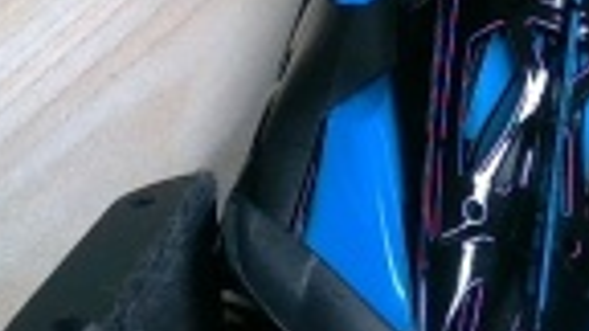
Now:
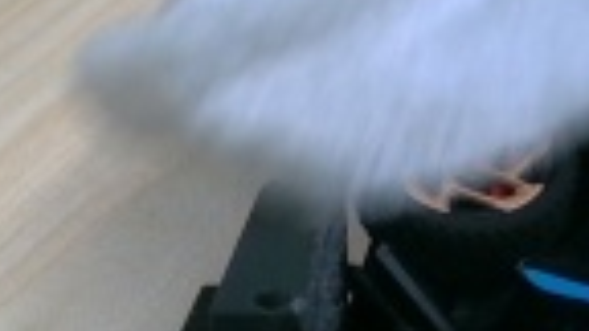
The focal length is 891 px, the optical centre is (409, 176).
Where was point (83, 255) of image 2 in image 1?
[205, 31]
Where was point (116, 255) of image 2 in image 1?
[238, 34]
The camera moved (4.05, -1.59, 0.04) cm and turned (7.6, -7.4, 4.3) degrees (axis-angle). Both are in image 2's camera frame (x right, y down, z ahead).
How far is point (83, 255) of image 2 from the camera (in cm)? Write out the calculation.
Match in image 1: (205, 31)
Lens distortion: small
Without the rotation = (205, 31) rotated by (-7.6, 7.4, -4.3) degrees = (319, 163)
Shift in x = 319 - 83 = 236 px
Pixels from centre = 319 - 409 = -90 px
Depth = (focal length × move right - pixels from centre × move ahead) / shift = (891 × 4.05 - (-90) × 0.04) / 236 = (3608.55 - (-3.6)) / 236 = 3612.15 / 236 = 15.3 cm
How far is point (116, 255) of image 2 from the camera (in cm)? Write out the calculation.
Match in image 1: (238, 34)
Lens distortion: small
Without the rotation = (238, 34) rotated by (-7.6, 7.4, -4.3) degrees = (351, 163)
Shift in x = 351 - 116 = 235 px
Pixels from centre = 351 - 409 = -58 px
Depth = (focal length × move right - pixels from centre × move ahead) / shift = (891 × 4.05 - (-58) × 0.04) / 235 = (3608.55 - (-2.32)) / 235 = 3610.87 / 235 = 15.4 cm
